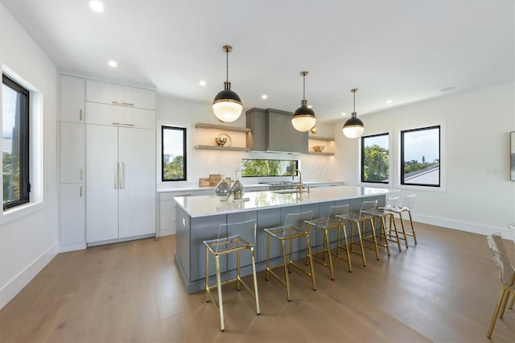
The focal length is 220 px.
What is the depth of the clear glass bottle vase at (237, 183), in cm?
271.6
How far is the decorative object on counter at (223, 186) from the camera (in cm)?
259.0
